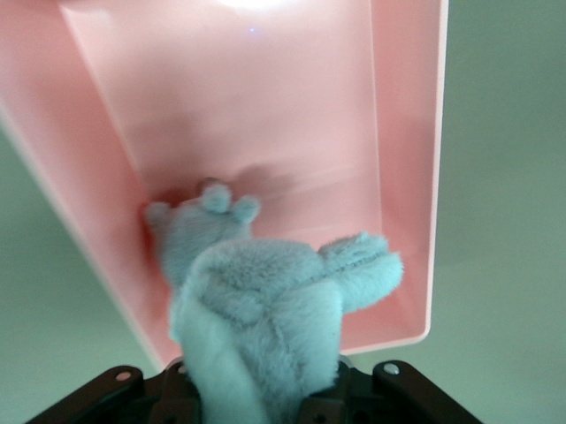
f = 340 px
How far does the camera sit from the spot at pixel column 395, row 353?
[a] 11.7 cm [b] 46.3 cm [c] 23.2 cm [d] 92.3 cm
b
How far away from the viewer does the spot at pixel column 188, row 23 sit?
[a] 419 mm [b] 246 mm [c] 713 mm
b
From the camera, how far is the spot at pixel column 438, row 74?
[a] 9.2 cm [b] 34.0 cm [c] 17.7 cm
c
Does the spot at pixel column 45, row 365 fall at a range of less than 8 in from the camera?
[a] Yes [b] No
b
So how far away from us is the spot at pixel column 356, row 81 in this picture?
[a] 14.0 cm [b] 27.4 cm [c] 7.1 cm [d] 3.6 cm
b
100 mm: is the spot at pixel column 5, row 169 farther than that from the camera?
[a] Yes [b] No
a
